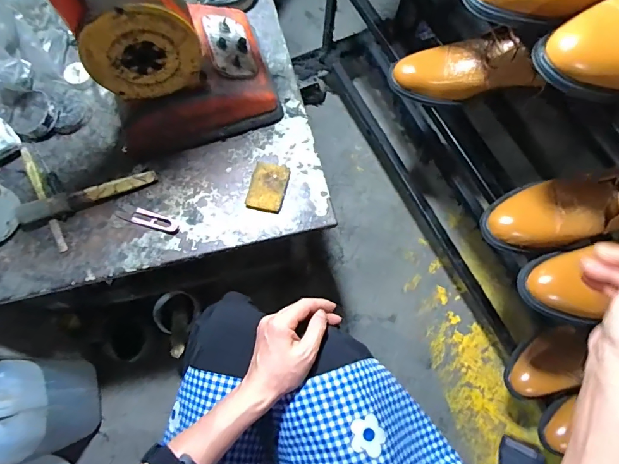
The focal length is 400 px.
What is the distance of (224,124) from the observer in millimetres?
598

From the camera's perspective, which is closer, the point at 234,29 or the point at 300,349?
the point at 300,349

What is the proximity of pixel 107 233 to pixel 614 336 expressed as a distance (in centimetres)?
57.1

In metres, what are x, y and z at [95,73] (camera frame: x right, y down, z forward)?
(-0.247, -0.182, 0.452)

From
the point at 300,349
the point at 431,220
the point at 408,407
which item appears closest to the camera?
the point at 300,349

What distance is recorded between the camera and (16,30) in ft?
1.861

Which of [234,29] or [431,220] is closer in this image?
[234,29]

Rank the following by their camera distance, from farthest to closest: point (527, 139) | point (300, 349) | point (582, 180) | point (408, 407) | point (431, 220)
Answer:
1. point (431, 220)
2. point (527, 139)
3. point (582, 180)
4. point (408, 407)
5. point (300, 349)

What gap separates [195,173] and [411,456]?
46.5cm

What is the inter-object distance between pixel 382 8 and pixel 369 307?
70.5 centimetres

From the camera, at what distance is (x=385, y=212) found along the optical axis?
41.01 inches

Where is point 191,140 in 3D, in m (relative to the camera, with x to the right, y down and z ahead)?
(-0.180, -0.139, 0.602)

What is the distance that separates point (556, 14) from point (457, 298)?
639mm

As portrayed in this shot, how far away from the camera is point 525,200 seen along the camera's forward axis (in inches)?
22.43

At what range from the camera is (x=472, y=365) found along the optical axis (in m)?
0.880

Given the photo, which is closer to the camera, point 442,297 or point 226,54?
point 226,54

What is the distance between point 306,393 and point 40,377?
1.657ft

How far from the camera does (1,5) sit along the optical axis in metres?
0.559

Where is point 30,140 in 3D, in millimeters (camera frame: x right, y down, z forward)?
(-438, -144, 612)

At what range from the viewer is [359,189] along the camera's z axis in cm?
102.7

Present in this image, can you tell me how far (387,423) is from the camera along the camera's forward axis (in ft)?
1.410

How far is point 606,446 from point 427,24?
97.4 cm

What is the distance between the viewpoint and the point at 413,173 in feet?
3.425
